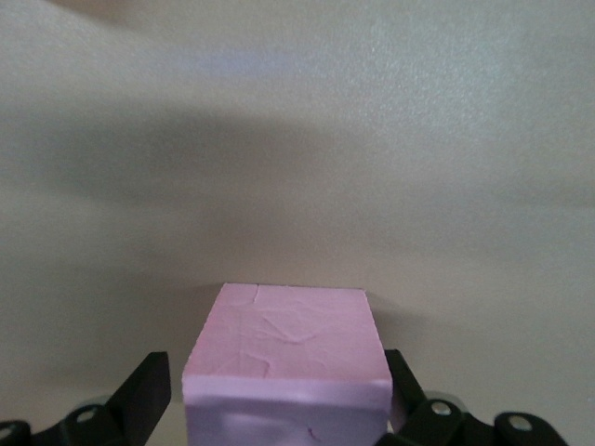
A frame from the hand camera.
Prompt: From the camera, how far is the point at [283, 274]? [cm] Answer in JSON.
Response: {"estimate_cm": 15.8}

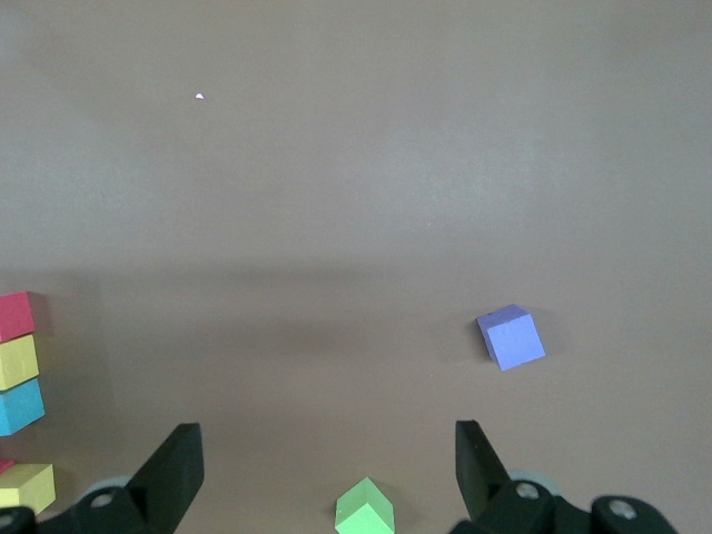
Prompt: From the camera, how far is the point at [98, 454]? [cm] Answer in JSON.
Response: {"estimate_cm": 65.6}

